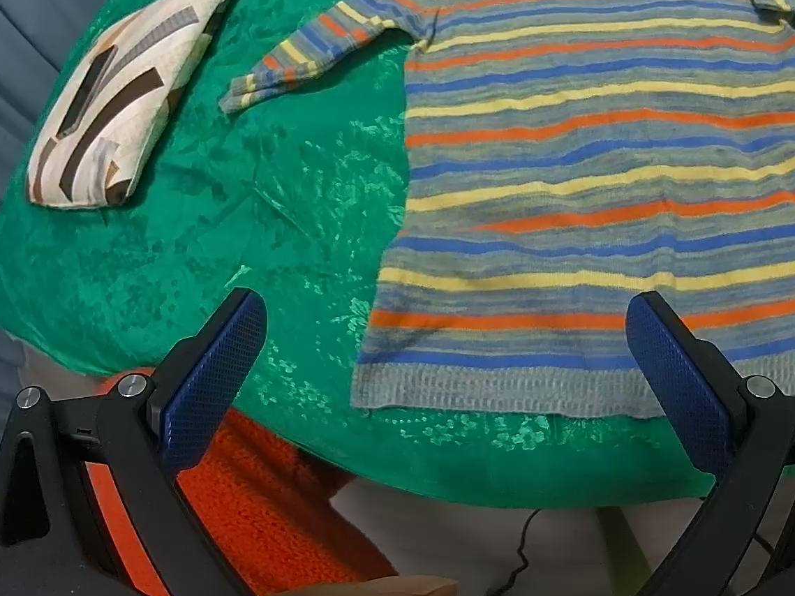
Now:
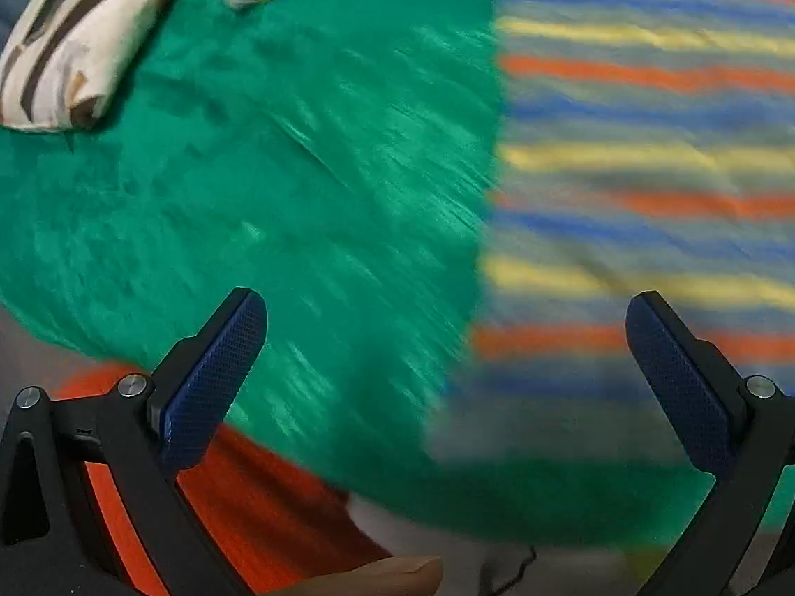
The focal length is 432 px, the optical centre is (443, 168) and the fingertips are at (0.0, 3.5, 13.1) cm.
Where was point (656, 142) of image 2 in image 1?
[514, 182]
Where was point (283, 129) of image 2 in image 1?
[265, 200]
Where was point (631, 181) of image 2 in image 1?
[494, 212]
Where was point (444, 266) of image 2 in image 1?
[367, 282]
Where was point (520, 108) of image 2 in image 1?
[418, 171]
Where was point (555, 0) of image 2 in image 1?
[446, 87]
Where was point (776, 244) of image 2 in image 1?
[618, 246]
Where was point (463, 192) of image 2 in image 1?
[382, 232]
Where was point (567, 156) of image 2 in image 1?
[448, 201]
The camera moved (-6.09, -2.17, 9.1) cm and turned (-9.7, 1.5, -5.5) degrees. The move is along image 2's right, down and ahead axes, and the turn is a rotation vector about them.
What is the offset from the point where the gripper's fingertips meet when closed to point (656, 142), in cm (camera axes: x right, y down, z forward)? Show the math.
Match in image 1: (514, 182)
Lens distortion: too large to triangulate
Depth by eye ≈ 18.6 cm
Right of the camera ≈ 10.0 cm
Down from the camera ≈ -1.2 cm
From the fingertips = (right, down, depth) − fingertips = (10.0, -1.2, 18.6) − (0.0, 3.5, 13.1) = (10.0, -4.7, 5.5) cm
If I closed now, would that point be between the fingertips? no
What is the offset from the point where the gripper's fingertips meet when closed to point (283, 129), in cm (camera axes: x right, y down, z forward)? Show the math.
Match in image 1: (265, 200)
Lens distortion: too large to triangulate
Depth by eye ≈ 22.6 cm
Right of the camera ≈ -8.8 cm
Down from the camera ≈ -2.1 cm
From the fingertips = (right, down, depth) − fingertips = (-8.8, -2.1, 22.6) − (0.0, 3.5, 13.1) = (-8.8, -5.6, 9.5) cm
If I closed now, would that point be between the fingertips? no
